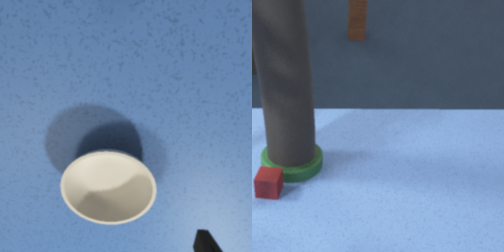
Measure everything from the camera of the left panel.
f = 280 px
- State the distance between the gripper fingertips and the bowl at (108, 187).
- I estimate 13.4 cm.
